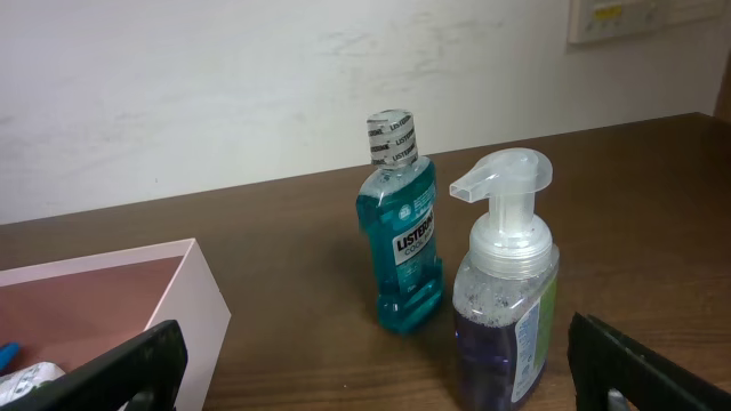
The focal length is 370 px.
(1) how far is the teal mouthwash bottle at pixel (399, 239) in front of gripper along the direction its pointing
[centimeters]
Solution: 16 centimeters
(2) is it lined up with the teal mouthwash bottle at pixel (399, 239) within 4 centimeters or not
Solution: no
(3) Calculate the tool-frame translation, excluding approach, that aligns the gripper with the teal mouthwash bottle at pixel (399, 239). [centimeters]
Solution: 3 centimeters to the right, 6 centimeters down
